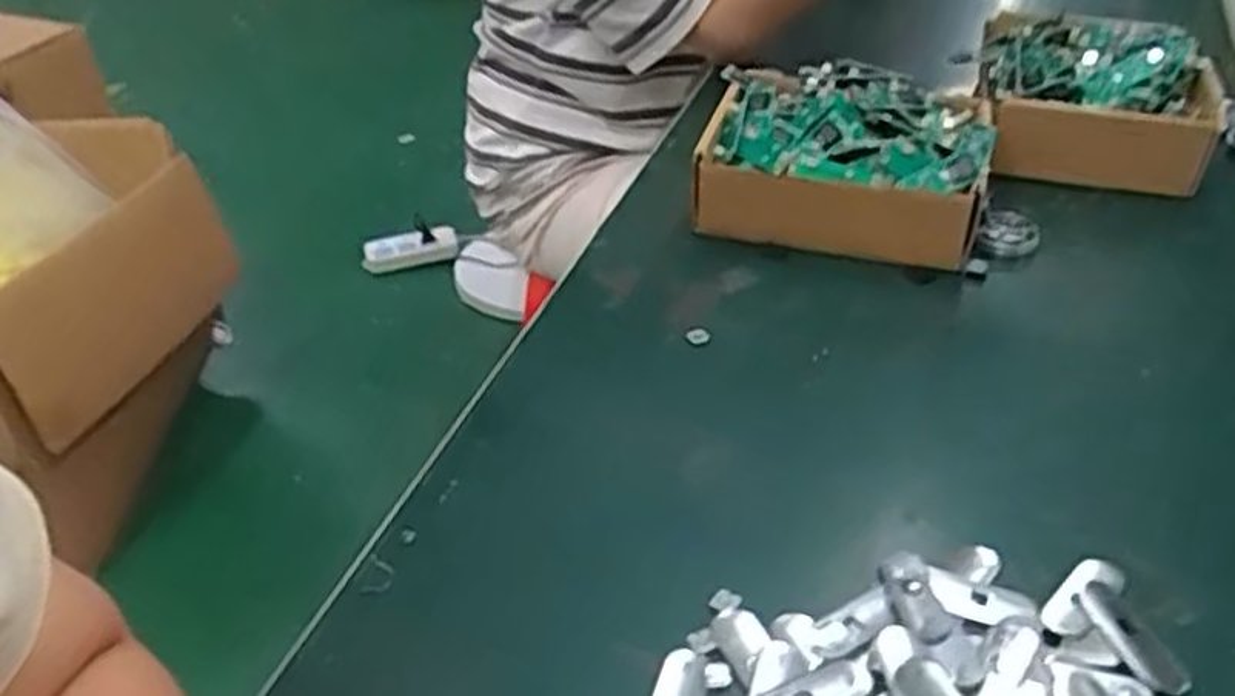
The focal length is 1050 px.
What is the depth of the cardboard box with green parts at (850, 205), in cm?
65.8
